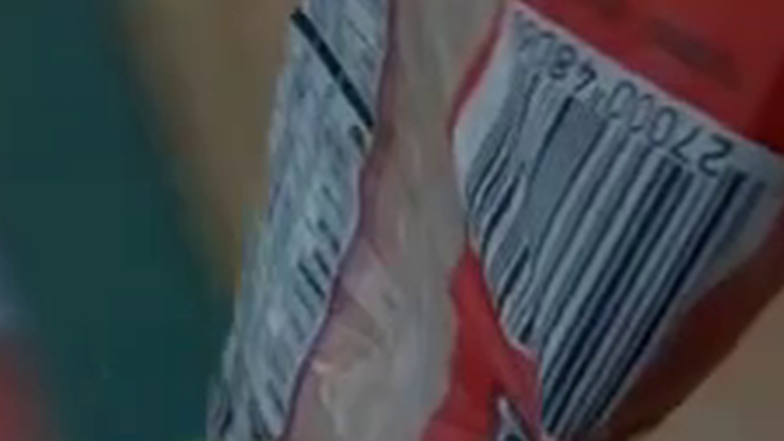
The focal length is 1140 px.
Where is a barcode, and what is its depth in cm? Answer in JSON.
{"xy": [624, 197], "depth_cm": 9.2}
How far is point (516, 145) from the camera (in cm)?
9.7
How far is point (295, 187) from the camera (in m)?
0.150
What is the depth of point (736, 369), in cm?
21.3
